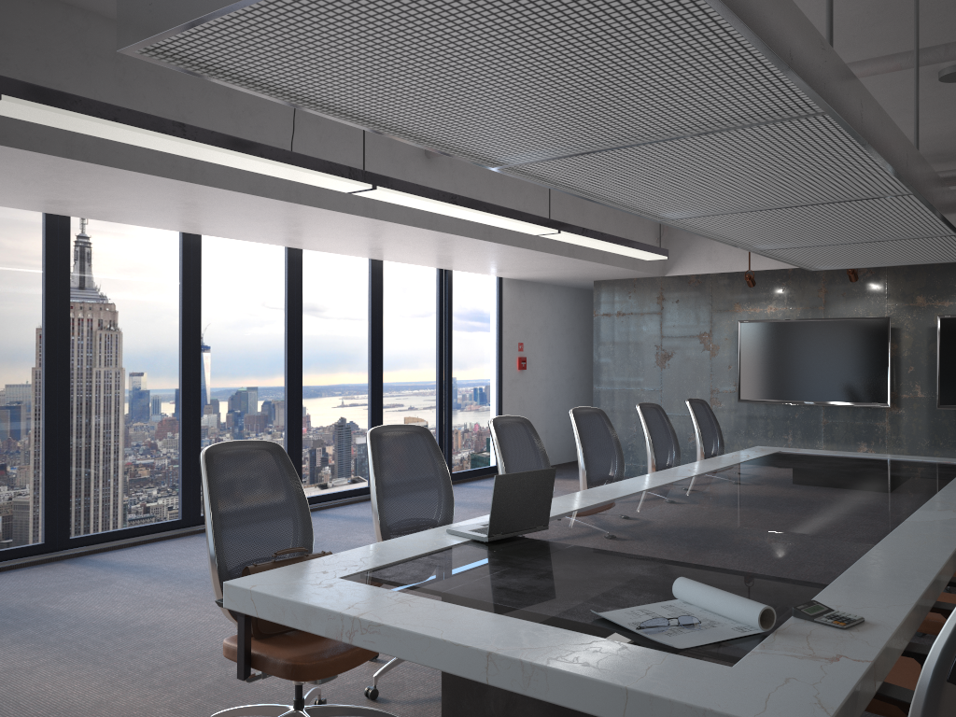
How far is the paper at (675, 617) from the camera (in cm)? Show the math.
Edges: (594, 611), (776, 617)
Physical span ≈ 51.7 cm
Span in pixels = sqrt((776 - 594)^2 + (617 - 611)^2) = 182 px
Focal length ≈ 830 px
Distance = focal length * physical span / span in pixels = 830 * 51.7 / 182 = 235.8 cm
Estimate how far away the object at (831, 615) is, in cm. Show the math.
Edges: (797, 606), (861, 623)
Physical span ≈ 19.1 cm
Span in pixels = sqrt((861 - 797)^2 + (623 - 606)^2) = 66 px
Distance = focal length * physical span / span in pixels = 830 * 19.1 / 66 = 240.2 cm
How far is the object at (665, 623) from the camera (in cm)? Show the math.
Edges: (638, 625), (700, 621)
Physical span ≈ 17.1 cm
Span in pixels = sqrt((700 - 638)^2 + (625 - 621)^2) = 62 px
Distance = focal length * physical span / span in pixels = 830 * 17.1 / 62 = 228.9 cm
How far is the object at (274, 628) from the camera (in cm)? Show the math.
Edges: (243, 569), (331, 553)
Physical span ≈ 34.5 cm
Span in pixels = sqrt((331 - 243)^2 + (569 - 553)^2) = 89 px
Distance = focal length * physical span / span in pixels = 830 * 34.5 / 89 = 321.7 cm
